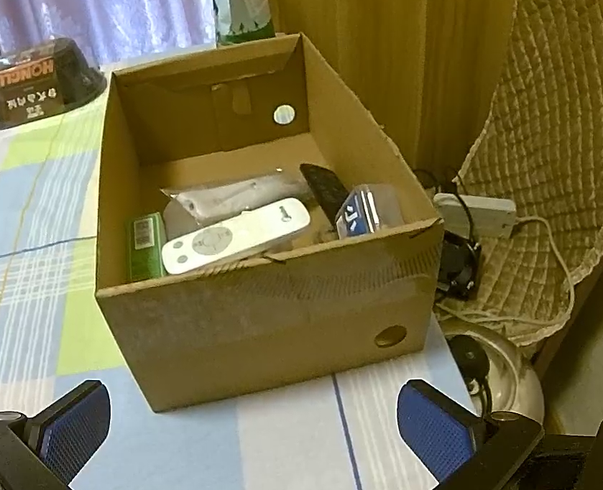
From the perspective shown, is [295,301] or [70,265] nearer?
[295,301]

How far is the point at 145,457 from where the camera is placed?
1.144 ft

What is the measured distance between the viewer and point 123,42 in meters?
1.637

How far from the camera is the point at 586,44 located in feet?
2.249

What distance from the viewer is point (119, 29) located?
1606 millimetres

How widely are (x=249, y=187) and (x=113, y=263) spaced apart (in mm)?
171

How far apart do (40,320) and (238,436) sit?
22.3 centimetres

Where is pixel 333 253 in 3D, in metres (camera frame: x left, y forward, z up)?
(-0.019, 0.309, -0.005)

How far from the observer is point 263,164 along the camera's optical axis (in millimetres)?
599

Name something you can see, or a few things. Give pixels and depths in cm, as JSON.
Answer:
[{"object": "cardboard box", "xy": [251, 336], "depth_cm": 34.0}, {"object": "white remote", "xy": [236, 236], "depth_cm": 40.7}, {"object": "black remote", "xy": [319, 182], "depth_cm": 51.6}]

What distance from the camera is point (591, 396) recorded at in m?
0.914

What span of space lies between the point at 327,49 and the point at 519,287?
540 millimetres

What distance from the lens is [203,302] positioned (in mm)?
310

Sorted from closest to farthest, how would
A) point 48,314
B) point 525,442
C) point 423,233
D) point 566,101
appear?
point 525,442
point 423,233
point 48,314
point 566,101

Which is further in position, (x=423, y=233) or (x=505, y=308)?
(x=505, y=308)

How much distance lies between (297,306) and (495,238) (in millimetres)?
719

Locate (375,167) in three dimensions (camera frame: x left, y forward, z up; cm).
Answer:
(-5.9, 42.4, 6.1)

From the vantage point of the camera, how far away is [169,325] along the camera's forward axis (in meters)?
0.316
